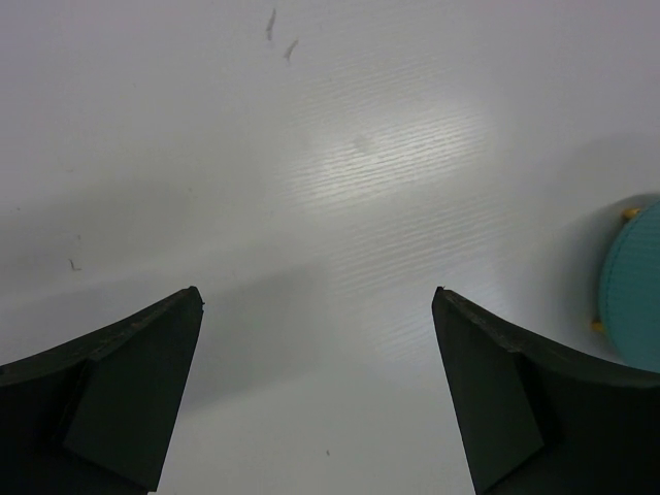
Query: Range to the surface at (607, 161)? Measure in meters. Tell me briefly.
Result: The surface at (607, 161) sits 0.296m from the camera.
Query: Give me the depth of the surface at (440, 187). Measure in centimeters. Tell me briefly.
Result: The surface at (440, 187) has a depth from the camera of 26.8cm.
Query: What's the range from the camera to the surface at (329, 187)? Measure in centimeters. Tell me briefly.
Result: From where the picture was taken, the surface at (329, 187) is about 25.1cm away.
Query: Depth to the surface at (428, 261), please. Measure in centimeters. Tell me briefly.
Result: The range from the camera to the surface at (428, 261) is 27.2cm.
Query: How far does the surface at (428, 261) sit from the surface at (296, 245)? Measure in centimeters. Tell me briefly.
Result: The surface at (296, 245) and the surface at (428, 261) are 9.0cm apart.
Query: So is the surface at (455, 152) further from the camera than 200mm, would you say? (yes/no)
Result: yes
